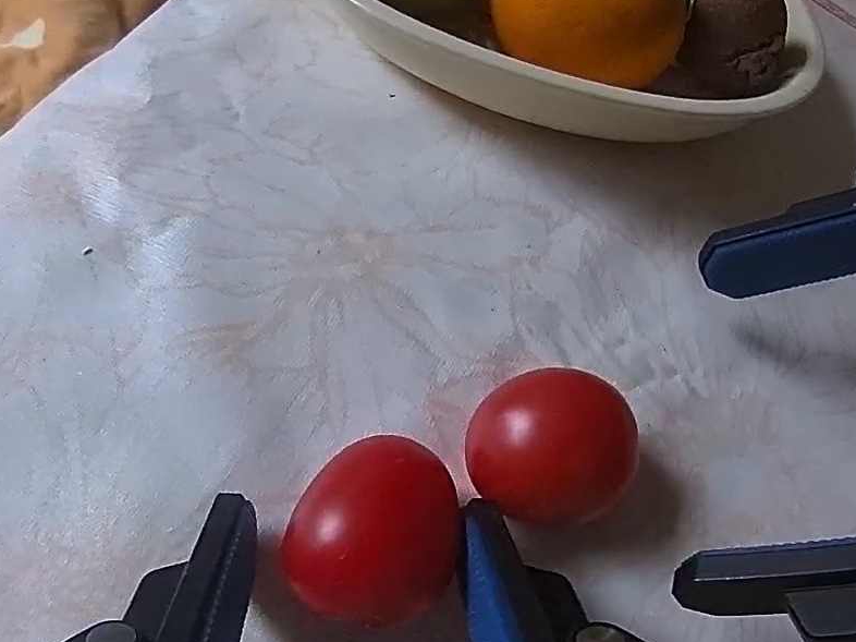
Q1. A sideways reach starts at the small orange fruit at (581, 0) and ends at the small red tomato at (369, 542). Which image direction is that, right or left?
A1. left

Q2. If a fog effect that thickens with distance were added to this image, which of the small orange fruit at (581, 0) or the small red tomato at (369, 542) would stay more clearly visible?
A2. the small red tomato

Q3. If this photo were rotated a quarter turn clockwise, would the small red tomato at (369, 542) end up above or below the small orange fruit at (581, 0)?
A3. above

